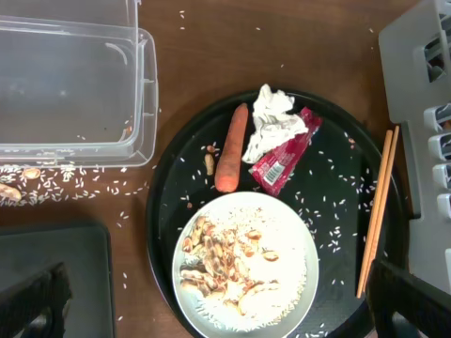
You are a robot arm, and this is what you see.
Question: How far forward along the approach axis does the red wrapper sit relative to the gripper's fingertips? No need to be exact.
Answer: 30 cm

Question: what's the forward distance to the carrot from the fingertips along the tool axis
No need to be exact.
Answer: 27 cm

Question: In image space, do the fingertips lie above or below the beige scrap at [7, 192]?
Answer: below

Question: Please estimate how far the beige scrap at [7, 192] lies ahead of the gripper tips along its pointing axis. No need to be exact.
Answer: 23 cm

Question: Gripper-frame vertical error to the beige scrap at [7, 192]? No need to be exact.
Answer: down 11 cm

